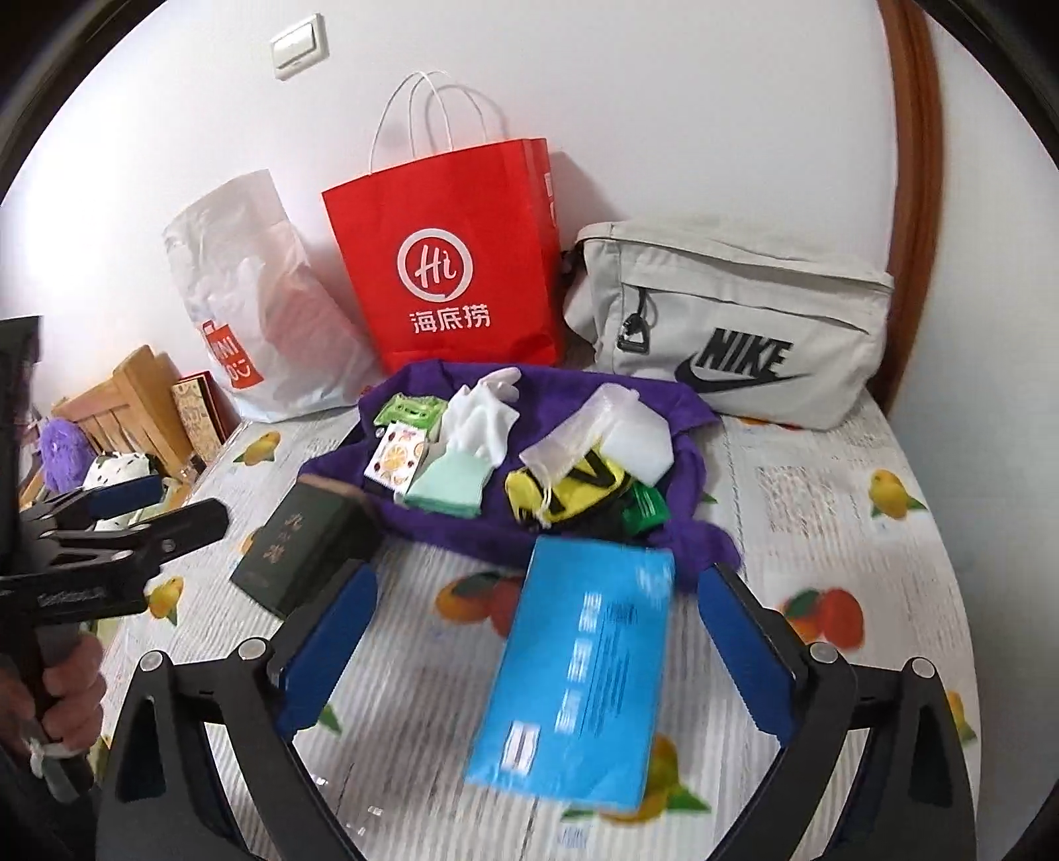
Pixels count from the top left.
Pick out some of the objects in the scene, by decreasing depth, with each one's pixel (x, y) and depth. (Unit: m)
1. purple cloth: [548, 396], 0.436 m
2. green snack packet: [423, 412], 0.415 m
3. white plastic bag: [283, 348], 0.394 m
4. white glove: [478, 421], 0.383 m
5. red paper bag: [454, 255], 0.378 m
6. mint green cloth: [453, 484], 0.351 m
7. clear plastic bag: [552, 457], 0.331 m
8. white Nike bag: [764, 324], 0.325 m
9. yellow black pouch: [596, 480], 0.317 m
10. green snack packet: [648, 509], 0.301 m
11. dark green box: [320, 524], 0.275 m
12. blue package: [570, 716], 0.170 m

